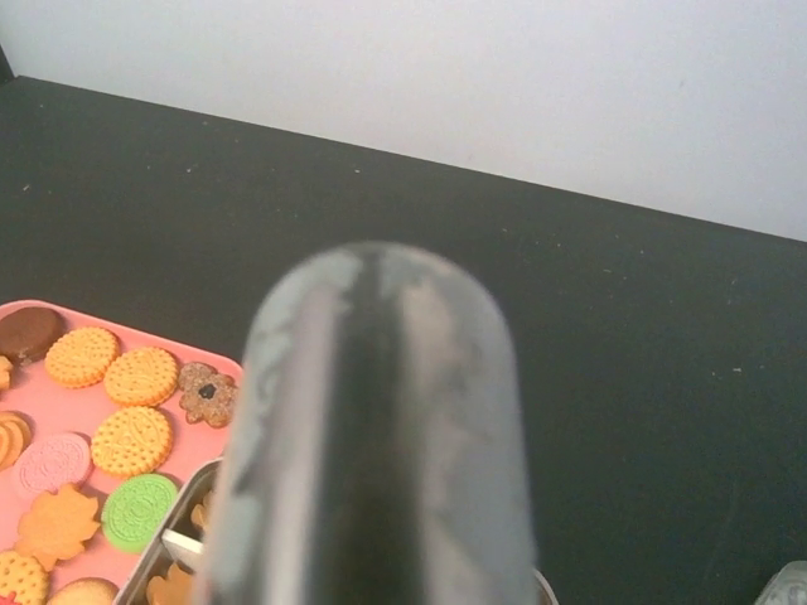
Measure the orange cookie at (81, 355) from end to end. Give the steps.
Physical size ~ 4.7 cm
Opposite edges: (62, 385), (99, 328)
Size in pixels = sqrt((99 - 62)**2 + (385 - 328)**2) = 68 px
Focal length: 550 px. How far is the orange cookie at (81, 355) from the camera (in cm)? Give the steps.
Distance = focal length * physical size / size in pixels = 550 * 4.7 / 68 = 38.0 cm
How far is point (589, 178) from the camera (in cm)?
53.9
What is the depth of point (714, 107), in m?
0.457
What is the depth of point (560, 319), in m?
0.419
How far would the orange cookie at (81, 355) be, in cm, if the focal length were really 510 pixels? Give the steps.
Distance = focal length * physical size / size in pixels = 510 * 4.7 / 68 = 35.2 cm
